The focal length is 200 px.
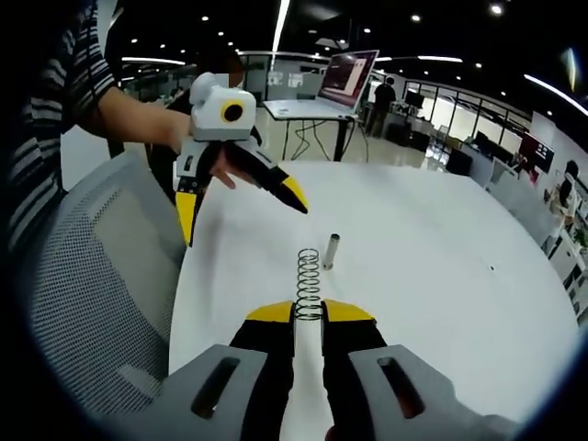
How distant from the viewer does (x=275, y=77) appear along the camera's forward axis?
402.5cm

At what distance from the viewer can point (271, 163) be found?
0.239 m

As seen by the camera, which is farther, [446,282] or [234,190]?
[234,190]

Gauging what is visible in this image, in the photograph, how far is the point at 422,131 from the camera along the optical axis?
3.853 m

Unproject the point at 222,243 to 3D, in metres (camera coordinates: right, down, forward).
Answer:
(-0.123, 0.040, 0.283)

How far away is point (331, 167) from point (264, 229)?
32.6 centimetres

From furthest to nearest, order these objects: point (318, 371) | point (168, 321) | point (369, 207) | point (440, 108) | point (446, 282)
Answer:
point (440, 108) → point (369, 207) → point (446, 282) → point (168, 321) → point (318, 371)

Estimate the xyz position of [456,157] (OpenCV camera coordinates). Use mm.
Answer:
(3295, -1297, 3053)

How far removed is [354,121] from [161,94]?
5655 millimetres

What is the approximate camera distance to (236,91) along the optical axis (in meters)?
0.176

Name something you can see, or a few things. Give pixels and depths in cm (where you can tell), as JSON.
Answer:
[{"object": "grey mesh chair", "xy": [84, 277]}, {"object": "open laptop", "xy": [346, 77], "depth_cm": 55.2}]

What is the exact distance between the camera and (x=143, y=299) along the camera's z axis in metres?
0.164

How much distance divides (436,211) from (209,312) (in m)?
0.540

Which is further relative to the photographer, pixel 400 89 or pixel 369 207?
pixel 400 89

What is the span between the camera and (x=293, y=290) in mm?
235

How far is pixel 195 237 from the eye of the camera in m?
0.286

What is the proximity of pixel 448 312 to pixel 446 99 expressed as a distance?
5.839 metres

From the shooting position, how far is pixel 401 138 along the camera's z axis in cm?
396.6
